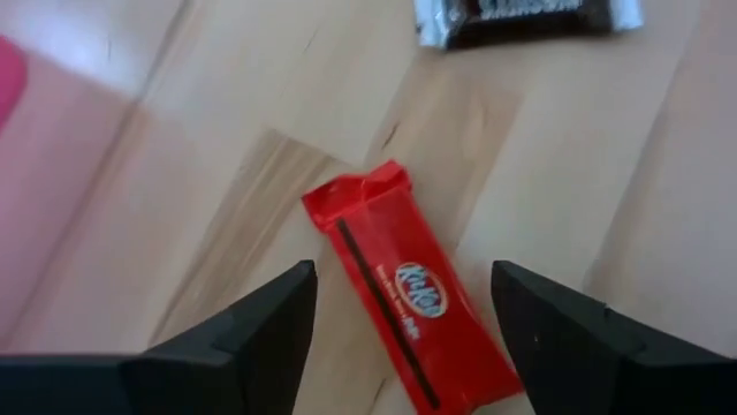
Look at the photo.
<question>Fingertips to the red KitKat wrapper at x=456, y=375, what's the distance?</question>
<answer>About 36mm from the red KitKat wrapper at x=456, y=375.</answer>
